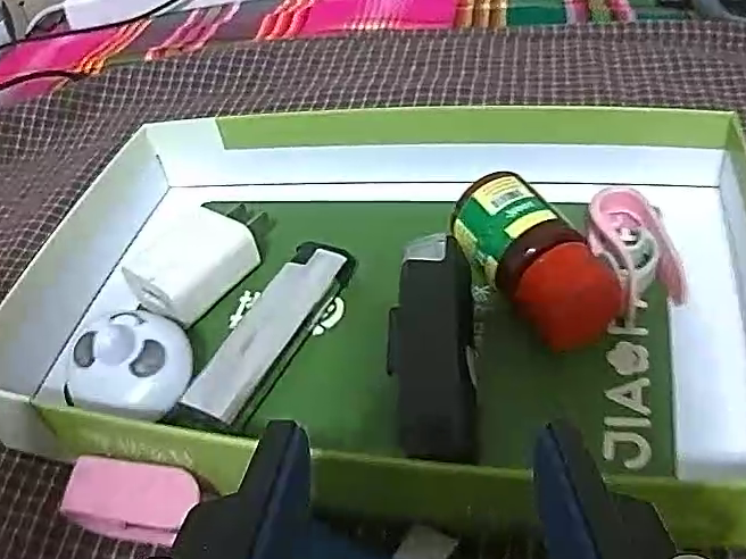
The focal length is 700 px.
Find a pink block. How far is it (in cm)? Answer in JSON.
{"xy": [125, 494], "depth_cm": 16.9}
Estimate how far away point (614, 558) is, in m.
0.080
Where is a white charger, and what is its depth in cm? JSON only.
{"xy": [199, 259], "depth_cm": 23.2}
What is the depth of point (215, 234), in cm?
24.1
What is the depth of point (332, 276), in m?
0.232
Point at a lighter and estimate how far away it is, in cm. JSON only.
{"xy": [267, 339], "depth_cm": 21.5}
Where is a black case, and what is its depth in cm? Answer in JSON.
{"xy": [434, 378], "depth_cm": 17.4}
